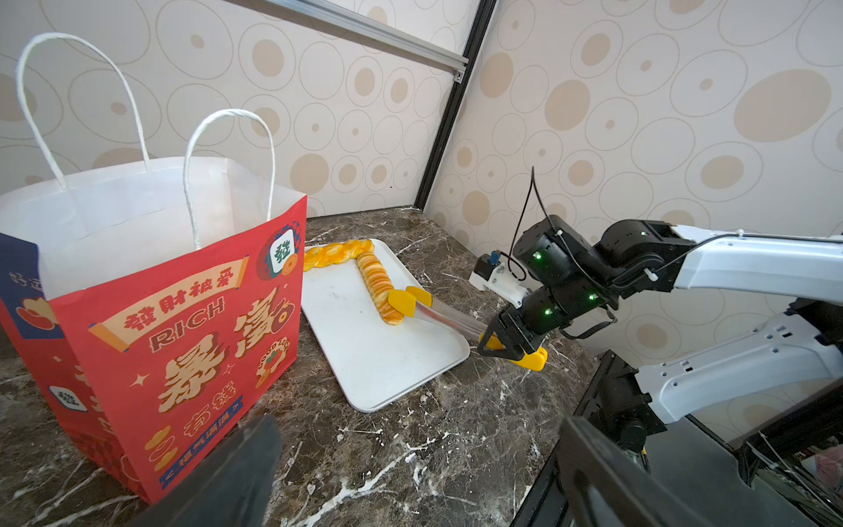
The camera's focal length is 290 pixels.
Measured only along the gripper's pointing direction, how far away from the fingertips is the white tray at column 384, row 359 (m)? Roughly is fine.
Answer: In the pointing direction, the distance still to close between the jaws and the white tray at column 384, row 359 is 0.33 m.
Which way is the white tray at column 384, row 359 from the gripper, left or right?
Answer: Aligning the TCP with the white tray at column 384, row 359 requires a shift to the left.
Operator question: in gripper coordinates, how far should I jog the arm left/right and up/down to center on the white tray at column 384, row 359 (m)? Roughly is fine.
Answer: To line the gripper up with the white tray at column 384, row 359 in its own frame, it should move 0.06 m left and 0.29 m down.
